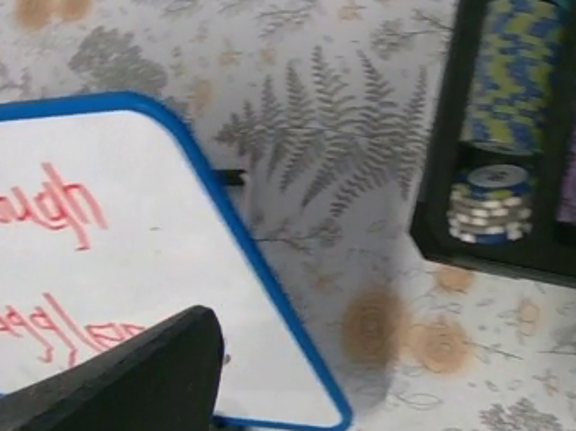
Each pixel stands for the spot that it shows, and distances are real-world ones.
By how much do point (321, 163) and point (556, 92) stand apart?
0.528ft

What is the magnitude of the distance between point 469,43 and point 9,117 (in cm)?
19.9

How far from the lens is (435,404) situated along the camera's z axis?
0.38 metres

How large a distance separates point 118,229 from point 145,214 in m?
0.02

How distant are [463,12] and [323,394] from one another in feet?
0.65

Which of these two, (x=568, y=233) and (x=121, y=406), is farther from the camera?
(x=568, y=233)

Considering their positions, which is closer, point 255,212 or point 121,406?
point 121,406

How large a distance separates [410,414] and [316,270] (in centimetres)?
9.9

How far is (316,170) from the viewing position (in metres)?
0.44

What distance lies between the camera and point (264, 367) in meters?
0.36

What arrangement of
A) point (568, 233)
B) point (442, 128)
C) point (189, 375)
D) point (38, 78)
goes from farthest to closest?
point (38, 78) > point (442, 128) > point (568, 233) > point (189, 375)

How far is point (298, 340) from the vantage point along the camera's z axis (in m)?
0.34

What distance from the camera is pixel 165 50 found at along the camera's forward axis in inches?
20.33

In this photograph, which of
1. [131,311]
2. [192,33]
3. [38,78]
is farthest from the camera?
[38,78]

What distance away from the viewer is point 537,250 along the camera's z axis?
0.31 metres

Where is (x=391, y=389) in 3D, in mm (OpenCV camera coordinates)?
(57, 95, 398)

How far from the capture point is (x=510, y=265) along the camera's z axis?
0.32 m

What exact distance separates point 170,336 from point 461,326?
0.28m

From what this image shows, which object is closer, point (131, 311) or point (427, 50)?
point (131, 311)

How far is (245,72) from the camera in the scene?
0.48 metres

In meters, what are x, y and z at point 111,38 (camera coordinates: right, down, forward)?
(-0.119, -0.123, 0.544)

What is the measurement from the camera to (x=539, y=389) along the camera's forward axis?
35.4 centimetres

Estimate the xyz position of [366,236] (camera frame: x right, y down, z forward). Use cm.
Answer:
(4.5, 1.2, 41.8)
